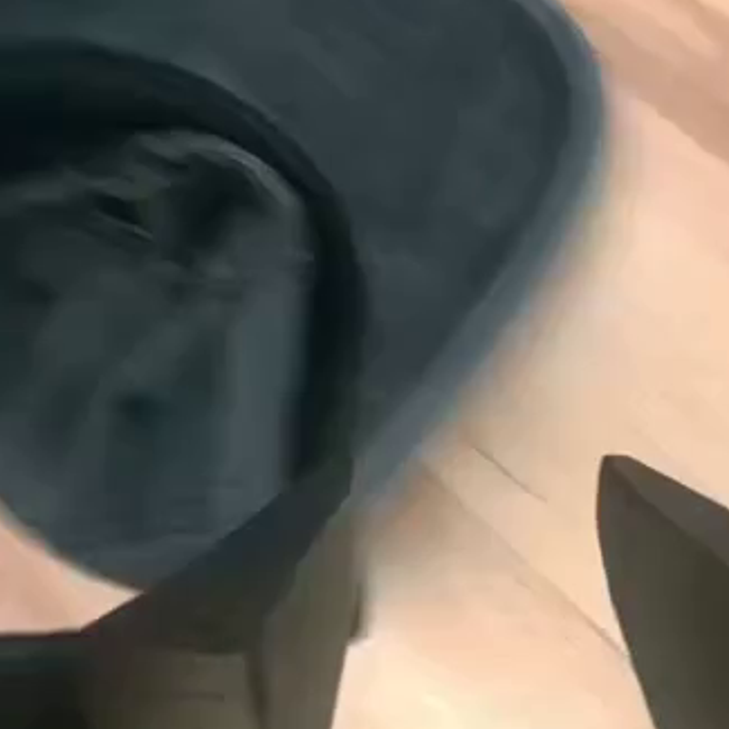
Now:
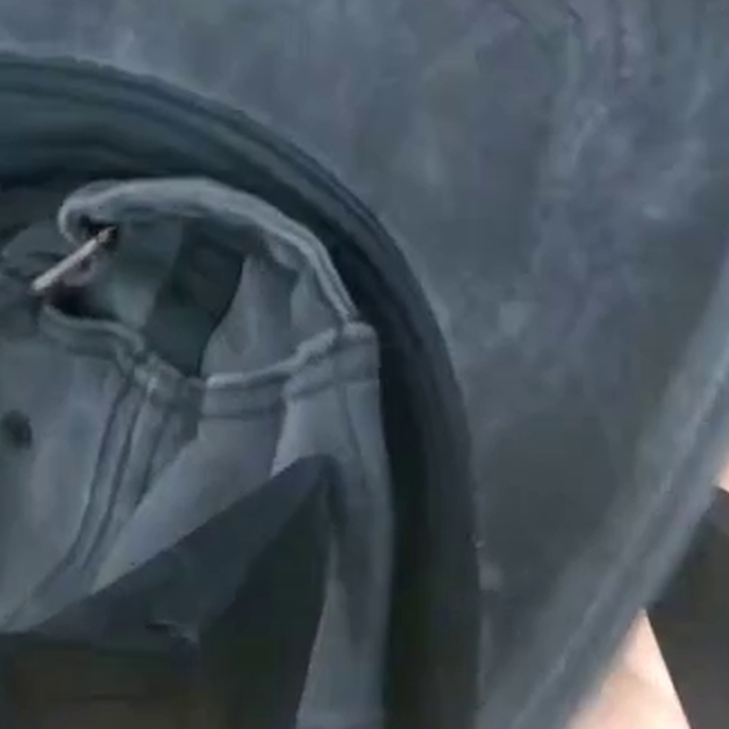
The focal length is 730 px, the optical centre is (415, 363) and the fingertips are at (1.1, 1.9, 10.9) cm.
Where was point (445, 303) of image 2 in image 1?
[363, 245]
